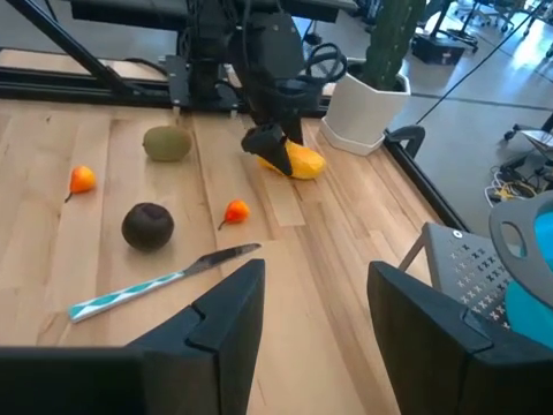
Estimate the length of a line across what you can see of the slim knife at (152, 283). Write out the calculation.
Real span ≈ 22.8 cm
Edges: (70, 315), (258, 243)
Span in pixels = √((258 − 70)² + (315 − 243)²) = 201 px
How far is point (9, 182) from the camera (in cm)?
47.8
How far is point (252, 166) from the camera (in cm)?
62.6
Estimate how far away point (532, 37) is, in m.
5.07
